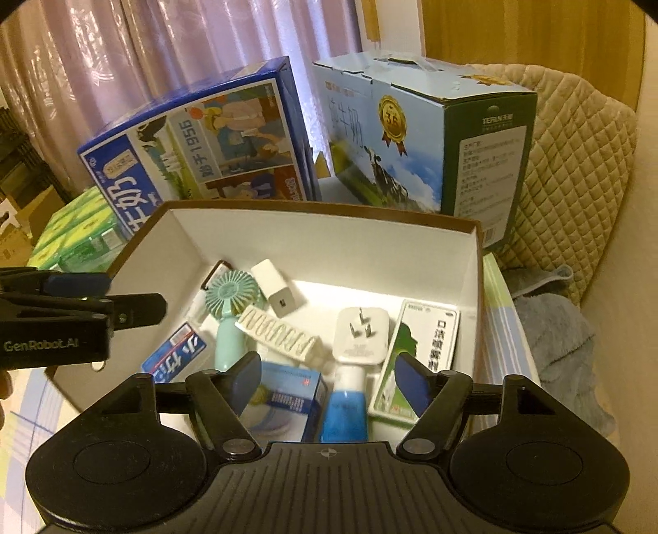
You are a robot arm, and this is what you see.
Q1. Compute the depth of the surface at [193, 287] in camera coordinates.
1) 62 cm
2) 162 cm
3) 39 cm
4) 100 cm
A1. 3) 39 cm

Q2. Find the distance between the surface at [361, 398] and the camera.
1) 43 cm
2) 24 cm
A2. 2) 24 cm

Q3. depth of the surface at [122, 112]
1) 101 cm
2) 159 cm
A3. 1) 101 cm

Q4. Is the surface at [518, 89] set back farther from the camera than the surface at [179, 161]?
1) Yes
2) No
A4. 2) No

